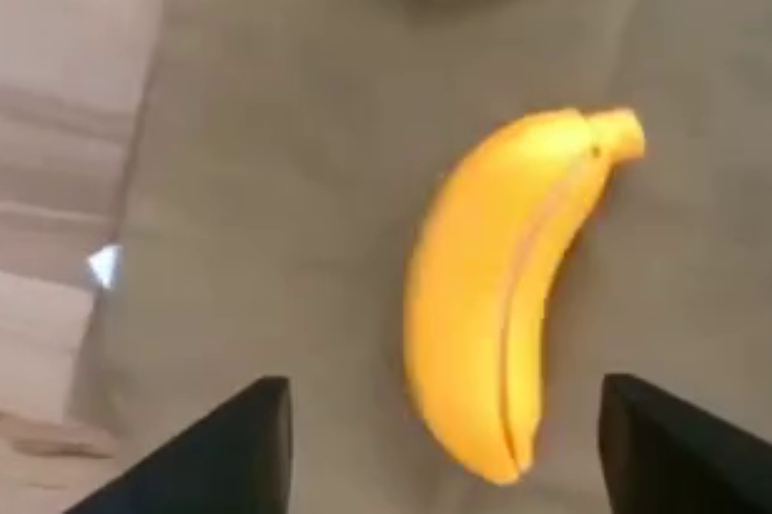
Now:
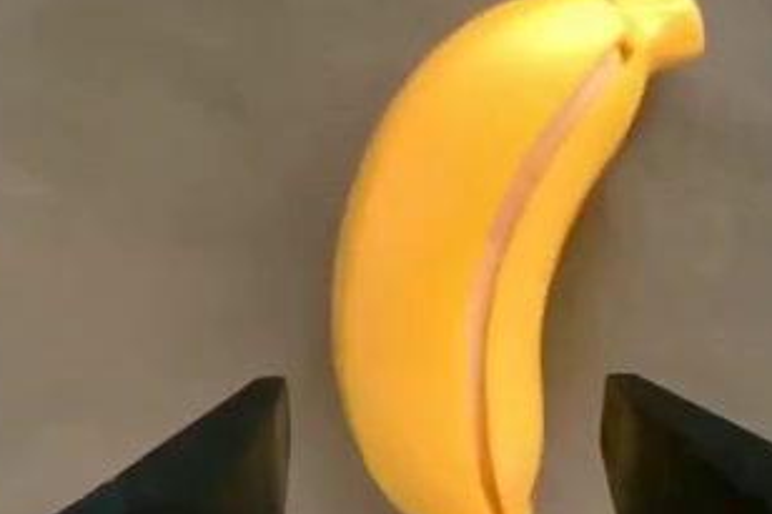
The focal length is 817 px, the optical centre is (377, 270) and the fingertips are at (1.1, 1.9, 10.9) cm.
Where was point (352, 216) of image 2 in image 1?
[416, 256]
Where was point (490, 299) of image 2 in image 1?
[508, 308]
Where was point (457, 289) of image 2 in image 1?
[486, 302]
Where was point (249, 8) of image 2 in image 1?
[355, 117]
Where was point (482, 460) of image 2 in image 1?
[502, 415]
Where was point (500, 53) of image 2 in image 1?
[519, 148]
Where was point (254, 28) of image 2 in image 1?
[357, 129]
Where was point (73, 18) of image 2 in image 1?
[241, 121]
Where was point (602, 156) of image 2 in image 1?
[582, 215]
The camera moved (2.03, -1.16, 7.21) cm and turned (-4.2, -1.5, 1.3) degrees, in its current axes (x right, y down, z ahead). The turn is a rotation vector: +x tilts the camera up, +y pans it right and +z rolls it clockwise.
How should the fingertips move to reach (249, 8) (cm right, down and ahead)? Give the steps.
Match in image 1: (355, 117)
Lens distortion: small
Corrected for the turn = (355, 117) rotated by (4.2, 1.5, -1.3) degrees = (372, 54)
Parallax in x = 372 − 249 = 123 px
Pixels from centre = 372 − 377 = -5 px
Depth = (focal length × move right − pixels from centre × move ahead) ÷ parallax = (817 × 2.03 − (-5) × 7.21) ÷ 123 = (1658.51 − (-36.05)) ÷ 123 = 1694.56 ÷ 123 = 13.8 cm
Right of the camera = (x − centre x) × depth ÷ focal length = (249 − 377) × 13.8 ÷ 817 = -2.2 cm
Down from the camera = (y − centre y) × depth ÷ focal length = (8 − 270) × 13.8 ÷ 817 = -4.4 cm
Offset = (right, down, depth) − fingertips = (-2.2, -4.4, 13.8) − (1.1, 1.9, 10.9) = (-3.3, -6.3, 2.9) cm
If I closed now, would that point be between the fingertips? no
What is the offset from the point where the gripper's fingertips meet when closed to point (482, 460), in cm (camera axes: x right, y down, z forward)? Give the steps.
Match in image 1: (502, 415)
Lens distortion: small
Corrected for the turn = (502, 415) rotated by (4.2, 1.5, -1.3) degrees = (525, 351)
Parallax in y = 351 − 460 = -109 px
Pixels from centre = 351 − 270 = 81 px
Depth = (focal length × move down − pixels from centre × move ahead) ÷ parallax = (817 × (-1.16) − 81 × 7.21) ÷ (-109) = (-947.72 − 584.01) ÷ (-109) = -1531.73 ÷ (-109) = 14.1 cm
Right of the camera = (x − centre x) × depth ÷ focal length = (482 − 377) × 14.1 ÷ 817 = 1.8 cm
Down from the camera = (y − centre y) × depth ÷ focal length = (460 − 270) × 14.1 ÷ 817 = 3.3 cm
Offset = (right, down, depth) − fingertips = (1.8, 3.3, 14.1) − (1.1, 1.9, 10.9) = (0.7, 1.4, 3.2) cm
If I closed now, would that point be between the fingertips? no
